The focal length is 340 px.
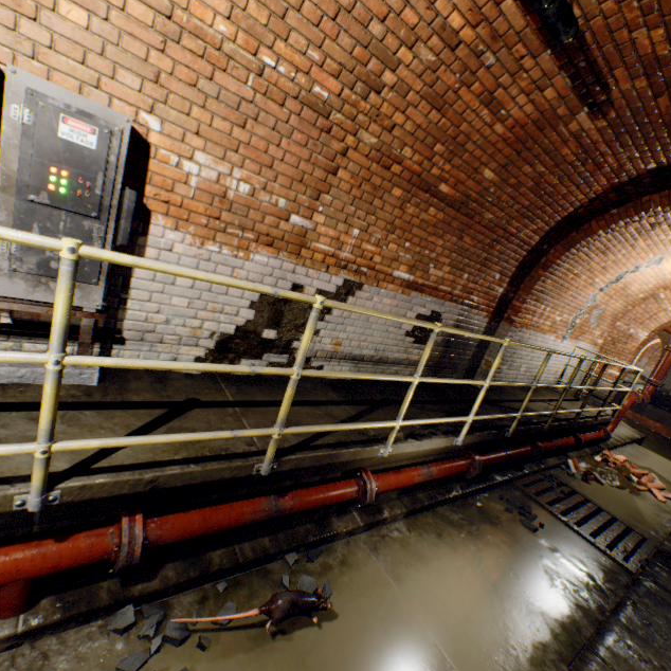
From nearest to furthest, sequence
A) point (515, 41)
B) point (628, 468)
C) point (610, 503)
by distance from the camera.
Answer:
point (515, 41)
point (610, 503)
point (628, 468)

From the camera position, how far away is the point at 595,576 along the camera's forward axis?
3929mm

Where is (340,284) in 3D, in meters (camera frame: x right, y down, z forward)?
(0.06, -0.59, 3.88)

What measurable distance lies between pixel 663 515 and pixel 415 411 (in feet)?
18.5

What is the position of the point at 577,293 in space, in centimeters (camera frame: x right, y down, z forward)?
(516, -89, 723)

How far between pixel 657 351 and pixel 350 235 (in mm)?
44929

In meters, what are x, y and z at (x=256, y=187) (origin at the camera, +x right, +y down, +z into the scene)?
(-0.69, -1.30, 2.98)

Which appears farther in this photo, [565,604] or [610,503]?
[610,503]

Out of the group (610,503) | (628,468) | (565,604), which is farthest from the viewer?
(628,468)

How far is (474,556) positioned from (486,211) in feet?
13.4

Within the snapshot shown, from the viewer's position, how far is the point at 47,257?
219 centimetres

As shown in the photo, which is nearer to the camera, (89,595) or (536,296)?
(89,595)

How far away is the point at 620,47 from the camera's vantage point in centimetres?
271

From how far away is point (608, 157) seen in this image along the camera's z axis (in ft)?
13.1

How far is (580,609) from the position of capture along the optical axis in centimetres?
339

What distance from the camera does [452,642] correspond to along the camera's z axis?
265 cm

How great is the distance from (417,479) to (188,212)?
11.6ft

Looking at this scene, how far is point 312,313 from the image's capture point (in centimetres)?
215

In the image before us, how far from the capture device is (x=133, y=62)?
2.21m

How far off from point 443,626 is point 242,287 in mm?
3108

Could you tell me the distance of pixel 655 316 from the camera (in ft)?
29.5

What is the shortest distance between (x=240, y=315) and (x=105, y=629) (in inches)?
95.6

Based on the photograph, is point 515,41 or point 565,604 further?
point 565,604
